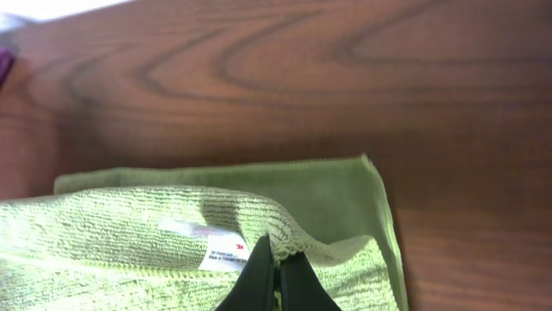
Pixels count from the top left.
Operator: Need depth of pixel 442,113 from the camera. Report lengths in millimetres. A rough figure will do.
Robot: About 180 millimeters.
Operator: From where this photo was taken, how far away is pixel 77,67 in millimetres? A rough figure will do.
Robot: About 325 millimeters.
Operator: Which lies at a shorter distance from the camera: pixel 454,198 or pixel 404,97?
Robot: Pixel 454,198.
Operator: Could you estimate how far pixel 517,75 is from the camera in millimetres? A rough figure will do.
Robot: About 171 millimeters.
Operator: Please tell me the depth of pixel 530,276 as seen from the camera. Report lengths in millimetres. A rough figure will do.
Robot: About 144 millimeters.
